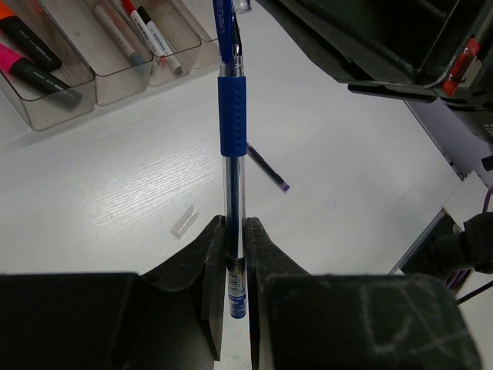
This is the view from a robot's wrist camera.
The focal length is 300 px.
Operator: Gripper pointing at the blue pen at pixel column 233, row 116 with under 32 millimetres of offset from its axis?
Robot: No
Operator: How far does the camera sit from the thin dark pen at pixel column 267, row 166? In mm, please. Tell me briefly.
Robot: About 455 millimetres from the camera.
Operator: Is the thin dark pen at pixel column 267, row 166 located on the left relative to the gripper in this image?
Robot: No
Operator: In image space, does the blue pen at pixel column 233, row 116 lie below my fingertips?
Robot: No.
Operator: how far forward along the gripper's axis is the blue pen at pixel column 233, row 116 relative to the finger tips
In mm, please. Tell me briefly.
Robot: 7 millimetres from the fingertips.
